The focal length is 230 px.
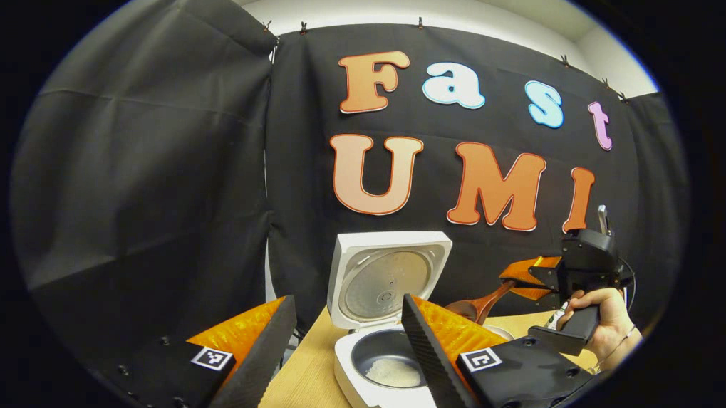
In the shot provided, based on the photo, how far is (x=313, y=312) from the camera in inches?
35.84

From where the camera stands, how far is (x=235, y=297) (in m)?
0.648

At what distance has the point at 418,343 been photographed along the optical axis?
0.335ft

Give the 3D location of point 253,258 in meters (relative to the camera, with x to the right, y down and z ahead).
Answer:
(-0.417, 0.235, 0.774)

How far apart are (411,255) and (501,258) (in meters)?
0.496

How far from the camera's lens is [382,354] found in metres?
0.442

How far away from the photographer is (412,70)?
2.284 feet

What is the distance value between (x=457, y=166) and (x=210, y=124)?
2.587 feet

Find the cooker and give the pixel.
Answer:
(384, 404)

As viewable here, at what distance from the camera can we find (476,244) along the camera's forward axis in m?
0.683

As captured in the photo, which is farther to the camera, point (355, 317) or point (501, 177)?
point (501, 177)

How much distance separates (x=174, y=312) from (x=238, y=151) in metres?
0.625

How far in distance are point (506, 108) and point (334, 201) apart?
0.757 metres

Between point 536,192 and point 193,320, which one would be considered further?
point 536,192

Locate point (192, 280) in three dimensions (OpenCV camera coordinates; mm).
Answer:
(-479, 247, 473)

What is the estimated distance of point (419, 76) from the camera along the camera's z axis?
69.4 cm

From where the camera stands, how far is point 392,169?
29.46 inches

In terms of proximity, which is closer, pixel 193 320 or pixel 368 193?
pixel 193 320
